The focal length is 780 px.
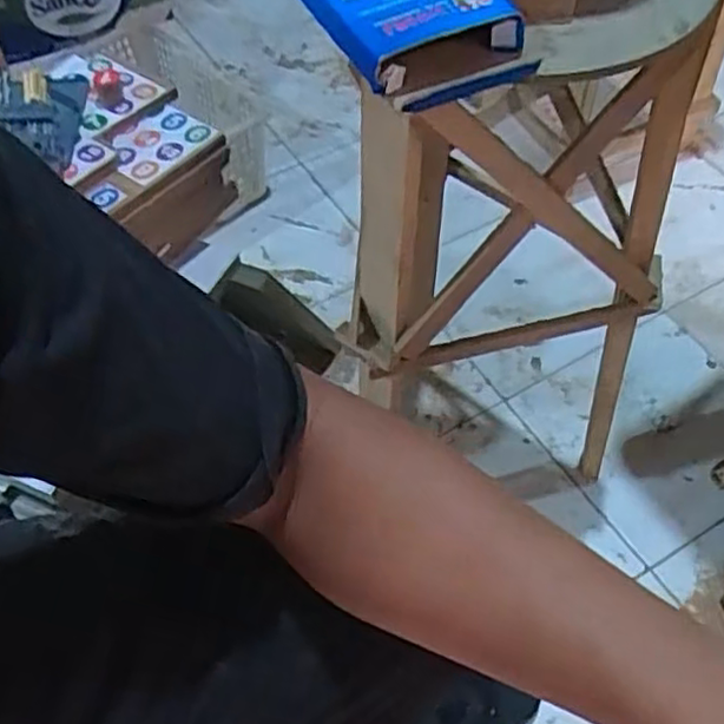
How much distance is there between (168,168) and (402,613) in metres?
0.55

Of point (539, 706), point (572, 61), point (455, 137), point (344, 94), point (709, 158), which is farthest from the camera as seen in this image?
point (344, 94)

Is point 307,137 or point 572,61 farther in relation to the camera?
point 307,137

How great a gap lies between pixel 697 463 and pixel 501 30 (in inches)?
28.60

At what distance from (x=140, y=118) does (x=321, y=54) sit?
964 mm

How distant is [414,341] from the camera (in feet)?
2.24

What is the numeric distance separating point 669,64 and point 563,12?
81 mm

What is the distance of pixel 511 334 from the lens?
72.3 cm

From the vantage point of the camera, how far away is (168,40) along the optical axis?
1.48 m

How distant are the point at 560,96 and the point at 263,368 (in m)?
0.46

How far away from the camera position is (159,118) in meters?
0.80

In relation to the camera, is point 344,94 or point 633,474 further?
point 344,94

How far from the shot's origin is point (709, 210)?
1283 mm

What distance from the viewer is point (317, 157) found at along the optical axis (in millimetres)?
1476

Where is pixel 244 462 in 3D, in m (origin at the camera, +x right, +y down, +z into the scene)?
(-0.050, 0.044, 0.335)

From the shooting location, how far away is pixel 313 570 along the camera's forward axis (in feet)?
1.21

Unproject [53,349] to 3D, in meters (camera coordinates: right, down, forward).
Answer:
(-0.108, -0.004, 0.282)

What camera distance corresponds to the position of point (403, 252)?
0.63 m

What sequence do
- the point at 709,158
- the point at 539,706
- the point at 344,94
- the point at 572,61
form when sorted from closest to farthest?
the point at 572,61
the point at 539,706
the point at 709,158
the point at 344,94

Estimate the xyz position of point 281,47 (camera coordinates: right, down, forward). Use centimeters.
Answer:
(-16.5, -65.5, 171.6)

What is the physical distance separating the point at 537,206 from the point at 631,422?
0.55 metres

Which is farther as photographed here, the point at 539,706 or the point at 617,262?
the point at 539,706

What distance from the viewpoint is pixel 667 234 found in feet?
4.06
